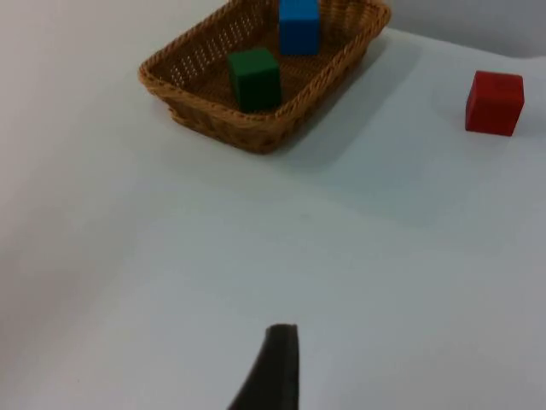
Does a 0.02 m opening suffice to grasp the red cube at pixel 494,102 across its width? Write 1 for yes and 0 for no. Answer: 0
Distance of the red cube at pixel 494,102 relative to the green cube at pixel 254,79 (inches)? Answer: around 10 in
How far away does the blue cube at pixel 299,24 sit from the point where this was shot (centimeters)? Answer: around 65 cm
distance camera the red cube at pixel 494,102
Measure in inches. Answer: around 22 in
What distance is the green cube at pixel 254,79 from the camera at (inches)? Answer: around 23 in
